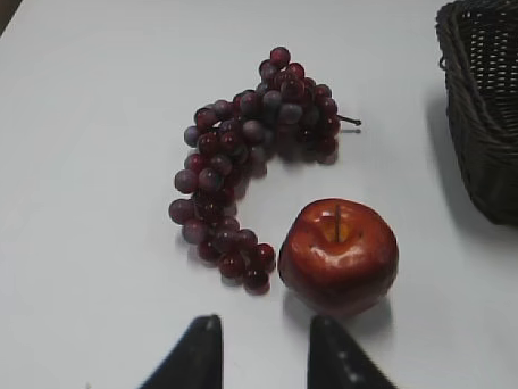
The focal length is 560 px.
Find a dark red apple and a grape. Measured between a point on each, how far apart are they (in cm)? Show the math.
Dark red apple: at (339, 251), depth ≈ 32.5 cm
Grape: at (180, 207), depth ≈ 40.1 cm
Gap across the image ≈ 10.6 cm
Depth gap = 40.1 - 32.5 = 7.6 cm
Straight-line distance = √(gap across the image² + depth gap²) = √(10.6² + 7.6²) = 13.0 cm
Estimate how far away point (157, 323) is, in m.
0.376
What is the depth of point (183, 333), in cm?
37.1
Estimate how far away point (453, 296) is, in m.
0.386
